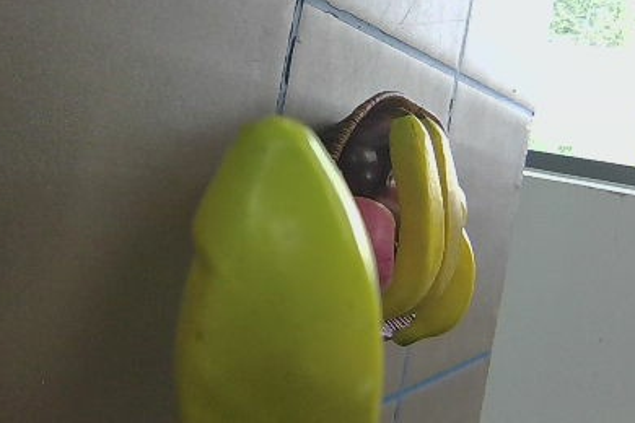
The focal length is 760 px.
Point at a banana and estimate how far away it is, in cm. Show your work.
Pixel: (279, 348)
Edge pixels: (183, 302), (378, 302)
Apparent size = 378 - 183 = 195 px
True size ≈ 3.6 cm
Distance from the camera = focal length × true size / apparent size = 760 × 3.6 / 195 = 14.0 cm
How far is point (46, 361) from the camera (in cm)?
43.9
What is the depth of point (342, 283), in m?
0.134
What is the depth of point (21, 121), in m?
0.403
